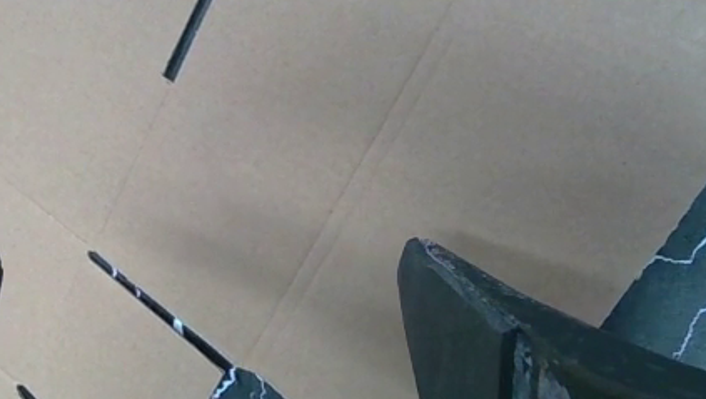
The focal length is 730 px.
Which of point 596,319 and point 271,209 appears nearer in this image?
point 596,319

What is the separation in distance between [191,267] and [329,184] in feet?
0.164

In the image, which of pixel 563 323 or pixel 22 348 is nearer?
pixel 563 323

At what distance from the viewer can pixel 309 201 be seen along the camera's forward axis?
0.196 meters

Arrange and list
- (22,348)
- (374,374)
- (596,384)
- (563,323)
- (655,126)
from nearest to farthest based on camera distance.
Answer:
(596,384)
(563,323)
(655,126)
(374,374)
(22,348)

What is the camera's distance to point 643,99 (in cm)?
17.0

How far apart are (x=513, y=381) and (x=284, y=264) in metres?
0.109

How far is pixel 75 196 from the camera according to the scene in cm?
21.9

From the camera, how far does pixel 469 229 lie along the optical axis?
184mm

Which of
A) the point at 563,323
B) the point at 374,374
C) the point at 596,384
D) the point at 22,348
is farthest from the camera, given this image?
the point at 22,348

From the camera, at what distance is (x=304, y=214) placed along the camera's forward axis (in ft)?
0.646

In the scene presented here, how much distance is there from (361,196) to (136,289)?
0.078 meters

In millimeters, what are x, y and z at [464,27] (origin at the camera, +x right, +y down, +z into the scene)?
(26, -42, 180)

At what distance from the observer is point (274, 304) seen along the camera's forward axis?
202 millimetres

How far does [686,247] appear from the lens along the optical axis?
171mm

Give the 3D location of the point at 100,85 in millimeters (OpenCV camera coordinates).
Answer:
(-78, -35, 213)

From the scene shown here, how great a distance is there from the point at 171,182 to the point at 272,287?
4.3cm

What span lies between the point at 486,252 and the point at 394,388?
0.142 ft

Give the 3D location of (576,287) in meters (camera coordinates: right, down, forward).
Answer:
(0.050, 0.020, 0.179)

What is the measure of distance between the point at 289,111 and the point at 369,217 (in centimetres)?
3.6

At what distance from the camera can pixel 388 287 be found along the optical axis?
19.2 cm

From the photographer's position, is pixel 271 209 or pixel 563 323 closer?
pixel 563 323

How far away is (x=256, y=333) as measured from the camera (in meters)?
0.205
